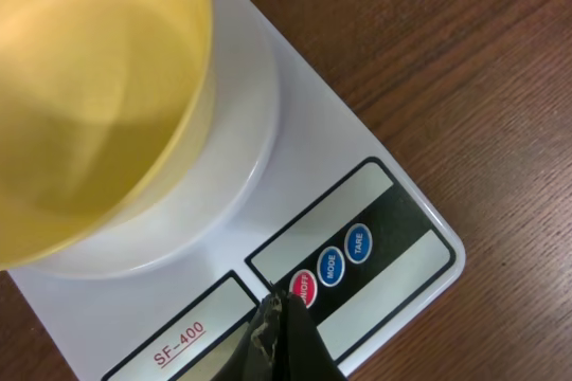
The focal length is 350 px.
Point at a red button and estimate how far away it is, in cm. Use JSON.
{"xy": [304, 282], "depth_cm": 13.7}
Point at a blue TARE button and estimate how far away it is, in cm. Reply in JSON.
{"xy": [358, 237], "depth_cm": 13.8}
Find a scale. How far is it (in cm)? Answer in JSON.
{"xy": [314, 222], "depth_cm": 13.8}
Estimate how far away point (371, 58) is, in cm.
17.2
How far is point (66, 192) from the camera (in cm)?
12.4
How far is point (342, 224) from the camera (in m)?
0.14
